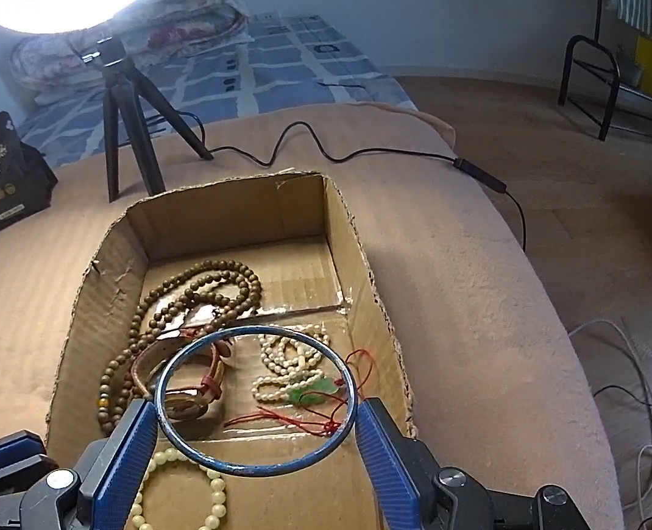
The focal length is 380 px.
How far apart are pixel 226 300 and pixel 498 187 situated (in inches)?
13.02

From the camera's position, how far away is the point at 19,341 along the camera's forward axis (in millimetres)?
248

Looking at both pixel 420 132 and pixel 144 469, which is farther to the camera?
pixel 420 132

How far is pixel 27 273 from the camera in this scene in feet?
1.013

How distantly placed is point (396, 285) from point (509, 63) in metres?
1.794

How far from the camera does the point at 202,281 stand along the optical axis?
260 mm

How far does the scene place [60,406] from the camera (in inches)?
5.97

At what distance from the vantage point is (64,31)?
0.227 meters

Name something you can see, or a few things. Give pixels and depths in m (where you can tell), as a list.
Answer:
- brown bead necklace (203, 283)
- pale bead bracelet (179, 512)
- open cardboard box (377, 292)
- thin blue bangle (255, 472)
- black tripod (137, 130): 0.303 m

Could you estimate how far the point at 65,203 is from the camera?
396 millimetres

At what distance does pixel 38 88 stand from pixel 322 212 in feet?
3.605

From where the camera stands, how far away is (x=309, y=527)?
15.8cm

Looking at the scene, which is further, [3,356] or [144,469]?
[3,356]

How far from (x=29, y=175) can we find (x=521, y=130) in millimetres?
1420

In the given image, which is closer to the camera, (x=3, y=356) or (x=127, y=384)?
(x=127, y=384)

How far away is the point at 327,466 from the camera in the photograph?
7.11 inches

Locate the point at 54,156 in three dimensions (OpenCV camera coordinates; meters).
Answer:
(-0.476, -0.215, 0.529)

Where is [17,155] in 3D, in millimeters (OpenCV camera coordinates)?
(-377, -155, 341)
